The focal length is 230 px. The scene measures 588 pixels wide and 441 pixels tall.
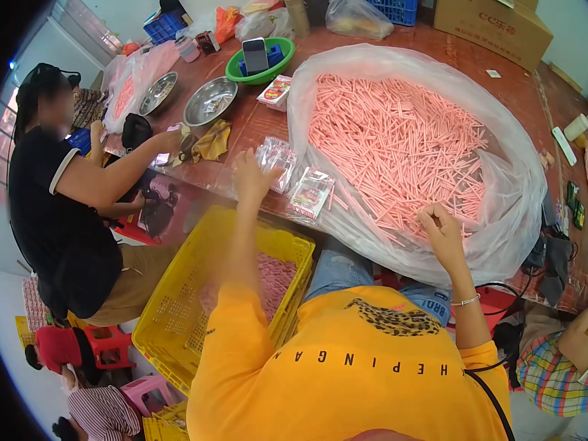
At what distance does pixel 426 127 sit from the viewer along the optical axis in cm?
43.8

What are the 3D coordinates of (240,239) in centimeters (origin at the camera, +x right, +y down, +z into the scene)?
(-10.1, 3.6, 41.1)

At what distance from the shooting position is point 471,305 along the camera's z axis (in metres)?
0.274

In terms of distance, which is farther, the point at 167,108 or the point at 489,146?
the point at 167,108

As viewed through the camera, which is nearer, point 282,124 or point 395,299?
point 395,299

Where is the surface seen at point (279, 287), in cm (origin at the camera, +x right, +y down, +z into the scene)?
(-5.8, 24.5, 80.1)

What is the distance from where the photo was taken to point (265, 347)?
0.960 feet

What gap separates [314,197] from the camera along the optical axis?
49.5 centimetres

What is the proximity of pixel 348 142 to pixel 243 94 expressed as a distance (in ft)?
1.373

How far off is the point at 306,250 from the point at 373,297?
26.5cm

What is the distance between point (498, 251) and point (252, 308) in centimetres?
52.3

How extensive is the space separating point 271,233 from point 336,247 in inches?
7.99

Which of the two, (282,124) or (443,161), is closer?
(443,161)

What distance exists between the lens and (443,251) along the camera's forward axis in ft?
1.009

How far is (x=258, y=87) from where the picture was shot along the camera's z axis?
2.217ft

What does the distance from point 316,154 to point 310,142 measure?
33 mm

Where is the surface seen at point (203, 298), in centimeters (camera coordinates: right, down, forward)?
(-37.2, 31.1, 82.5)

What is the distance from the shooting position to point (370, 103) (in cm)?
44.5

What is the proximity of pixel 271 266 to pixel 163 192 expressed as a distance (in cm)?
60.8

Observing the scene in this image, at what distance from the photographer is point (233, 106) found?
2.105 feet

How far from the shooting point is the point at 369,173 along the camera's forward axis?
1.543ft
